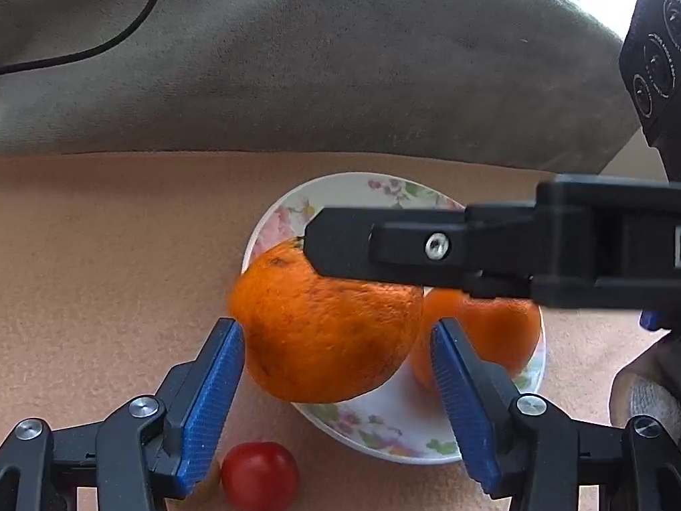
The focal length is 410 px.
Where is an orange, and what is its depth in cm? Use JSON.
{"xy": [321, 338], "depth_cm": 11.5}
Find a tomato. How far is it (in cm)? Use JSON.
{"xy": [258, 474], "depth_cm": 13.4}
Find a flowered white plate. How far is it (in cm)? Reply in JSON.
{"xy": [396, 423], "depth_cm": 17.2}
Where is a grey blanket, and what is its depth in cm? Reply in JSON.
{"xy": [318, 15], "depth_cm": 19.9}
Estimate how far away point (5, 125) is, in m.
0.178
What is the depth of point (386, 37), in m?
0.225
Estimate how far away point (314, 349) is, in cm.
11.5
